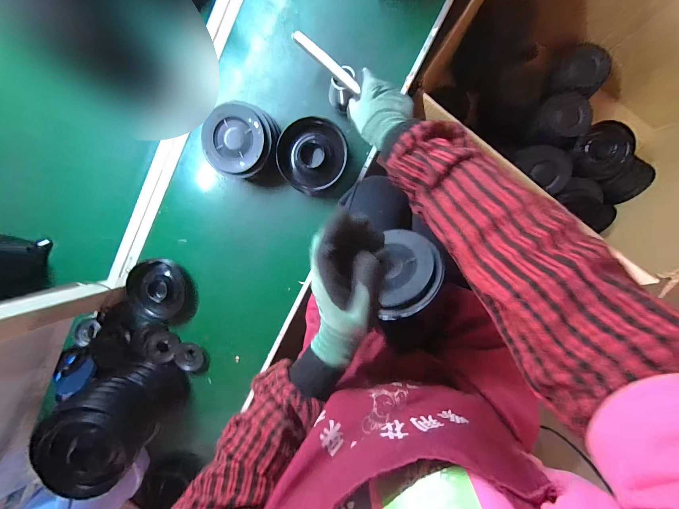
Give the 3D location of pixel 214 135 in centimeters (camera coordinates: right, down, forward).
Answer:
(-20.7, -19.7, 48.4)

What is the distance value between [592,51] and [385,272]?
2.785 feet

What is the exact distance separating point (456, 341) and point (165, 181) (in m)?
0.59

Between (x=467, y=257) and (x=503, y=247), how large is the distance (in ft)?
0.10

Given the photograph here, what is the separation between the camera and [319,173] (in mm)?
523

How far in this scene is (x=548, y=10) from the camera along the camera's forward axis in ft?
2.25

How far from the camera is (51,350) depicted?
530 millimetres

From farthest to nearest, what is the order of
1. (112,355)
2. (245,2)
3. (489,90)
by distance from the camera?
1. (489,90)
2. (112,355)
3. (245,2)

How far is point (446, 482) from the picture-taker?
19.2 centimetres

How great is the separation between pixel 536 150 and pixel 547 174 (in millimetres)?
71

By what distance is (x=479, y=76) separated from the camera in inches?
31.19

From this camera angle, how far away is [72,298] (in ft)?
1.63

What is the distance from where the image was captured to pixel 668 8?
650mm

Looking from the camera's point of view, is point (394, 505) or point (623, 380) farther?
point (394, 505)

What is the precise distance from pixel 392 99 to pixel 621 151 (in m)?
0.68

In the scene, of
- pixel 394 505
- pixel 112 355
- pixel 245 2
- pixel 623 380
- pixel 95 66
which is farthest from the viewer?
pixel 95 66

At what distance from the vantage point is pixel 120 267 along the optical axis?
58.8 cm

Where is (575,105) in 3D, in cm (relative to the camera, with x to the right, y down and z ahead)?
(59.6, -37.6, 73.6)

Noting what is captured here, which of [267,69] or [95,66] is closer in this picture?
[267,69]

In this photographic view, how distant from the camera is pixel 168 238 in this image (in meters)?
0.57

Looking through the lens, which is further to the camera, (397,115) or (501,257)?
(397,115)

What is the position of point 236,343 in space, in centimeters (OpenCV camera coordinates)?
(-20.8, 18.1, 59.1)

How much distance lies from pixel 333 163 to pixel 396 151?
0.19 m
